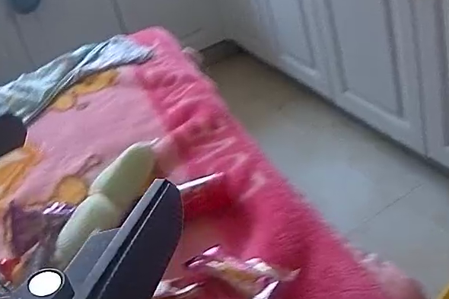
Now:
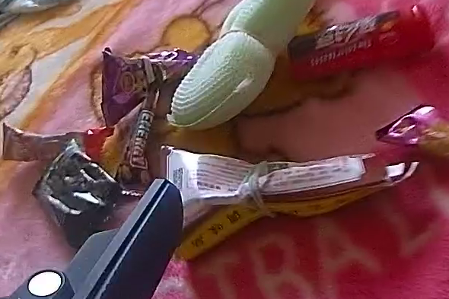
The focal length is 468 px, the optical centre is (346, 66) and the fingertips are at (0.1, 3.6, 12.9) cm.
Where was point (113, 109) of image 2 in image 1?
[19, 245]
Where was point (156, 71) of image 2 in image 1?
[48, 219]
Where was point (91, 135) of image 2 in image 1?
[5, 263]
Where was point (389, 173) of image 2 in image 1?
[185, 291]
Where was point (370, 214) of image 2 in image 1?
out of view
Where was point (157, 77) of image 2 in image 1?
[48, 223]
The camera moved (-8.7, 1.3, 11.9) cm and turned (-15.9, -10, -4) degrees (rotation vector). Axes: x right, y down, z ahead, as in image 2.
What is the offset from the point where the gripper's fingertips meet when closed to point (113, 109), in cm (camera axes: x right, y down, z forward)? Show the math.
In image 1: (19, 245)
Lens distortion: too large to triangulate
Depth ≈ 30.7 cm
Right of the camera ≈ -16.8 cm
Down from the camera ≈ 3.1 cm
Offset = (right, down, depth) - fingertips = (-16.8, 3.1, 30.7) - (0.1, 3.6, 12.9) = (-16.9, -0.5, 17.8) cm
Between the fingers? no
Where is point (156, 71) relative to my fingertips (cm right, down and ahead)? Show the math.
In image 1: (48, 219)
Lens distortion: too large to triangulate
Depth ≈ 32.1 cm
Right of the camera ≈ -13.9 cm
Down from the camera ≈ 0.4 cm
Offset = (right, down, depth) - fingertips = (-13.9, 0.4, 32.1) - (0.1, 3.6, 12.9) = (-14.0, -3.2, 19.2) cm
Between the fingers? no
